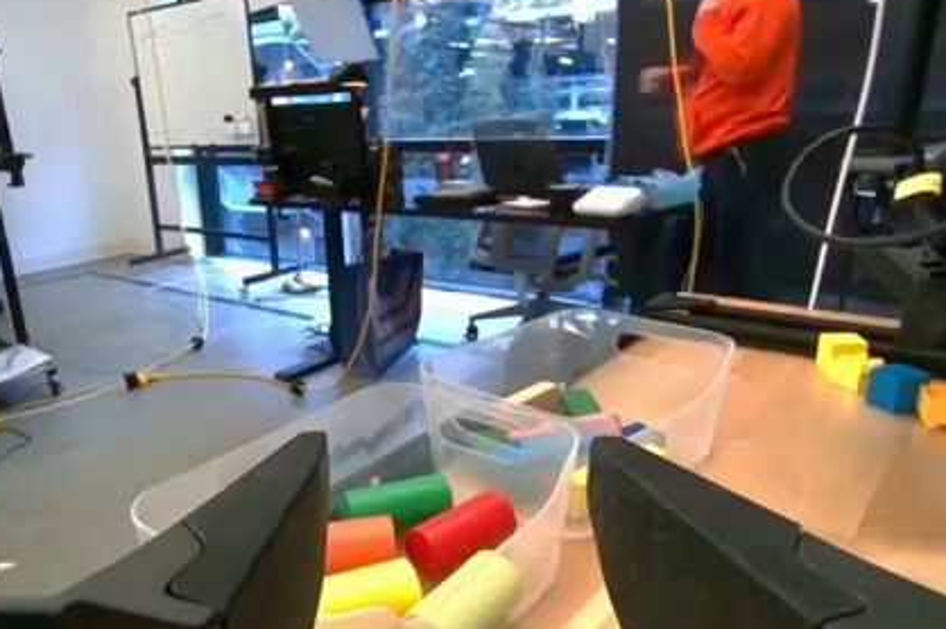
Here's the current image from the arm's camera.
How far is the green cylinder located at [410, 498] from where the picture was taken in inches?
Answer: 16.2 in
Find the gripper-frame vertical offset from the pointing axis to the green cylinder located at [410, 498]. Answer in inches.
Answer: 6.5 in down
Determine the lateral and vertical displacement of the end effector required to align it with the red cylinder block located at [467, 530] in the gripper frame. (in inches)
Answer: 1.5 in right / 6.6 in down
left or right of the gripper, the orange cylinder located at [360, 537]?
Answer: left
